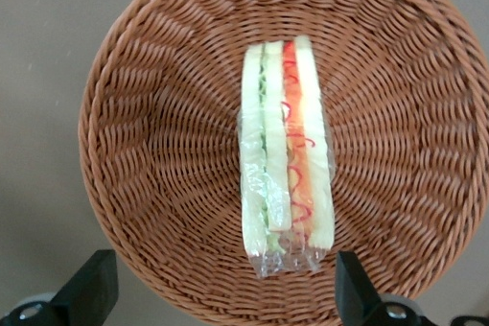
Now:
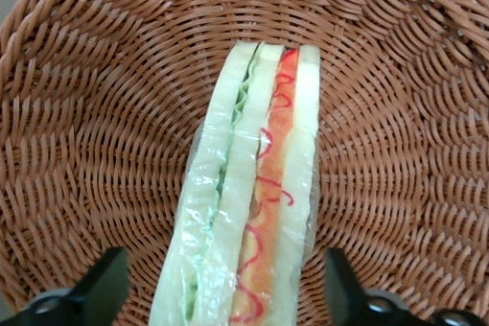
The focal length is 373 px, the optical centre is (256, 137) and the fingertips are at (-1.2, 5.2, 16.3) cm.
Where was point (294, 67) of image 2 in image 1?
[294, 54]
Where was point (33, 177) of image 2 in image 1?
[128, 181]
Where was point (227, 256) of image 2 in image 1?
[280, 183]
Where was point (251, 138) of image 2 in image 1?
[276, 110]
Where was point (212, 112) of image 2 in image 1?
[245, 100]
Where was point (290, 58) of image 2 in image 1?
[289, 48]
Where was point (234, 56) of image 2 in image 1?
[249, 57]
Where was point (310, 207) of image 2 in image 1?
[327, 145]
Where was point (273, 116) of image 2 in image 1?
[288, 91]
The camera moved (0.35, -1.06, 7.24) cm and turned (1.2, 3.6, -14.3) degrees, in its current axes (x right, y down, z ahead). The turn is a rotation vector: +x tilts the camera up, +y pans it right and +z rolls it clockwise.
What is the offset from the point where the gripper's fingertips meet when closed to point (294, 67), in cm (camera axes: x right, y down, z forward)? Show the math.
In image 1: (294, 54)
Lens distortion: small
Corrected for the turn = (294, 54) rotated by (-1.2, -3.6, 14.3) degrees = (289, 71)
Shift in x = 289 - 294 = -5 px, too small to triangulate
Depth ≈ 18.1 cm
Right of the camera = (x - centre x) · depth / focal length = (294 - 256) · 18.1 / 373 = 1.8 cm
Down from the camera = (y - centre y) · depth / focal length = (67 - 137) · 18.1 / 373 = -3.4 cm
Offset = (right, down, depth) - fingertips = (1.8, -3.4, 18.1) - (-1.2, 5.2, 16.3) = (3.0, -8.6, 1.8) cm
Between the fingers? no
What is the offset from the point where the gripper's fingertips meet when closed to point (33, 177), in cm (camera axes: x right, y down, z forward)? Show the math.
In image 1: (128, 181)
Lens distortion: small
Corrected for the turn = (128, 181) rotated by (-1.2, -3.6, 14.3) degrees = (93, 153)
Shift in x = 93 - 33 = 60 px
Pixels from centre = 93 - 256 = -163 px
Depth = (focal length · move right - pixels from centre · move ahead) / shift = (373 · 0.35 - (-163) · 7.24) / 60 = (130.55 - (-1180.12)) / 60 = 1310.67 / 60 = 21.8 cm
Right of the camera ≈ -13.2 cm
Down from the camera ≈ 2.4 cm
Offset = (right, down, depth) - fingertips = (-13.2, 2.4, 21.8) - (-1.2, 5.2, 16.3) = (-12.0, -2.8, 5.5) cm
Between the fingers? no
